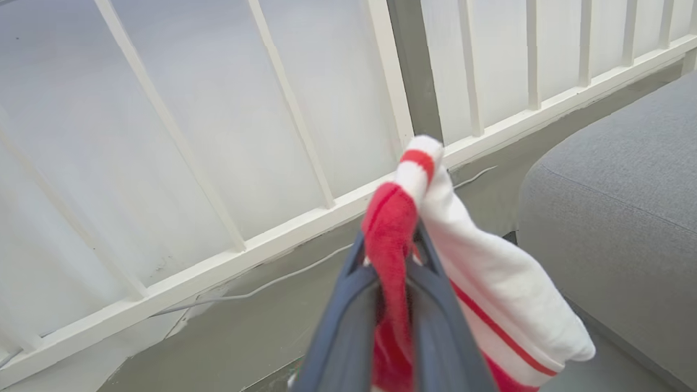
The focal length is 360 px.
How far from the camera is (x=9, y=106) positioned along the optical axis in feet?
2.20

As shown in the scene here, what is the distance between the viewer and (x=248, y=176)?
90.9 cm

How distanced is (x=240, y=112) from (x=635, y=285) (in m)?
0.82

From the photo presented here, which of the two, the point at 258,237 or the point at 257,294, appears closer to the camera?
the point at 258,237

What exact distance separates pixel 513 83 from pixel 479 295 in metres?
1.14

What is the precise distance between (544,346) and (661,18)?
1.45m

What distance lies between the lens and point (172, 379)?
28.43 inches

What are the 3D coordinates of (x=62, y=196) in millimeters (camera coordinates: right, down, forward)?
(-432, 1, 554)

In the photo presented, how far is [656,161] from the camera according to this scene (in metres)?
0.44

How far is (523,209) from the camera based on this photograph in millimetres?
601

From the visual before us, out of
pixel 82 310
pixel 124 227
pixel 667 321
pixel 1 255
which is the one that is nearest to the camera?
pixel 667 321

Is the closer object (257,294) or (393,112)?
(393,112)

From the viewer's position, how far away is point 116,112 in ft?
2.46

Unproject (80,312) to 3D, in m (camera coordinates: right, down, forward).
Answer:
(-0.536, 0.233, 0.726)

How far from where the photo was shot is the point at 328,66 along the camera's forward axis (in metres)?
0.88

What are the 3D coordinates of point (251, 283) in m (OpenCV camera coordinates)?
(-0.245, 0.222, 0.913)

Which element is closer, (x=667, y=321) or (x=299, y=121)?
(x=667, y=321)

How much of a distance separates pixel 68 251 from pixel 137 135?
26.8 cm

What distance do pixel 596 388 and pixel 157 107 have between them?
32.75 inches

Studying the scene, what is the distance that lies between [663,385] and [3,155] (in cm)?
116.3

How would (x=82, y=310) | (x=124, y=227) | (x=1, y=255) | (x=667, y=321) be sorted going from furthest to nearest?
(x=124, y=227)
(x=82, y=310)
(x=1, y=255)
(x=667, y=321)

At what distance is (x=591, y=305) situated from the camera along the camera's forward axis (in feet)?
1.69

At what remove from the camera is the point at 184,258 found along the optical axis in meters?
0.92
